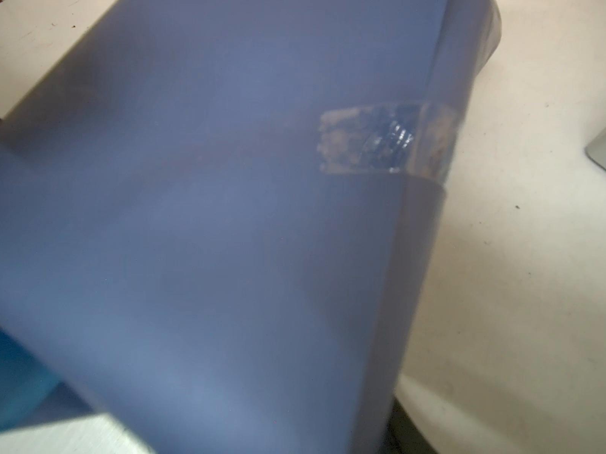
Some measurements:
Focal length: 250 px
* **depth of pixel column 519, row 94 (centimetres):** 16.1
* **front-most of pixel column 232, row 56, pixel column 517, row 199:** pixel column 232, row 56
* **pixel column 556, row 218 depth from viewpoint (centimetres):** 12.6
